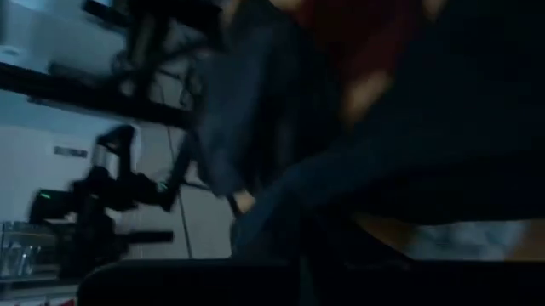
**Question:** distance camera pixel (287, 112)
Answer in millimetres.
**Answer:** ~273 mm

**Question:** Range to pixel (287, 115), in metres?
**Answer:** ~0.273 m

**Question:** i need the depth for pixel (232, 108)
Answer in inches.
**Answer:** ~11.4 in

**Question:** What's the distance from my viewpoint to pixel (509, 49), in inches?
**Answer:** ~7.1 in

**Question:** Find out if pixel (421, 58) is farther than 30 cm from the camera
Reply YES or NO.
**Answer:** NO

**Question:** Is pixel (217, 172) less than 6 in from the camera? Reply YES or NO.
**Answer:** NO

